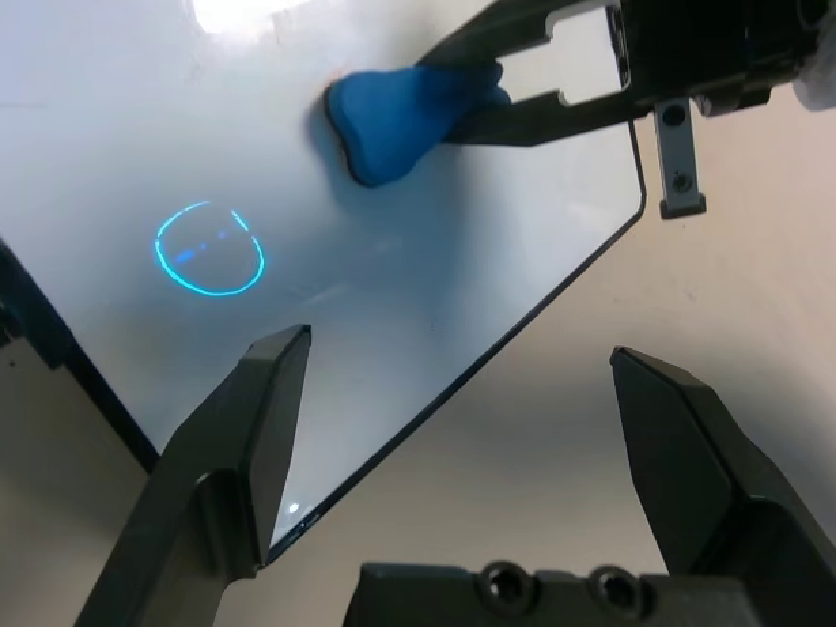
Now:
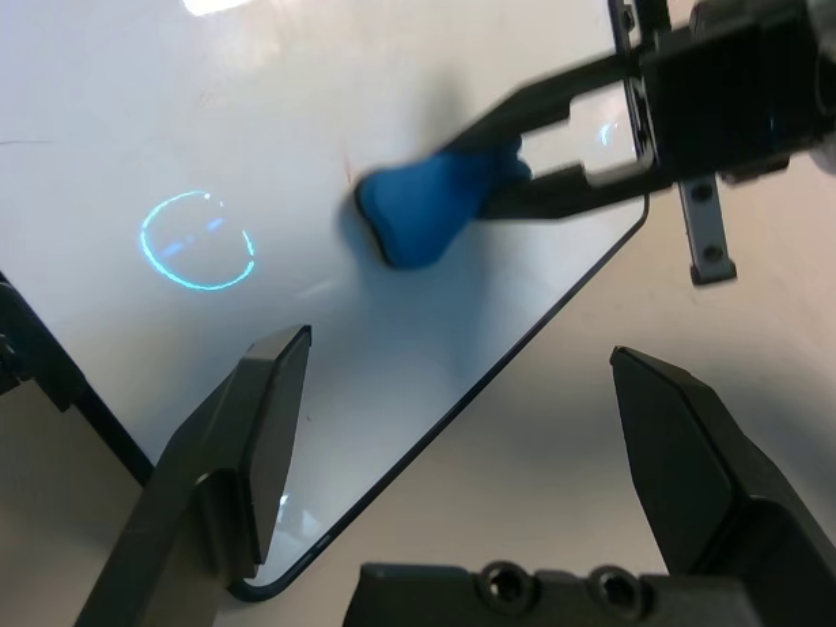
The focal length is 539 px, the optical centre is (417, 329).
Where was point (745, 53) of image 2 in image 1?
out of view
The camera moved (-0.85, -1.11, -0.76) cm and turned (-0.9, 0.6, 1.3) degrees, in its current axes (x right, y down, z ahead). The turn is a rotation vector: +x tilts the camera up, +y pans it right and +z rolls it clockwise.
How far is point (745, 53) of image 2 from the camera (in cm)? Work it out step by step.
Match in image 1: out of view, so can't triangulate
Depth by eye ≈ 14.8 cm
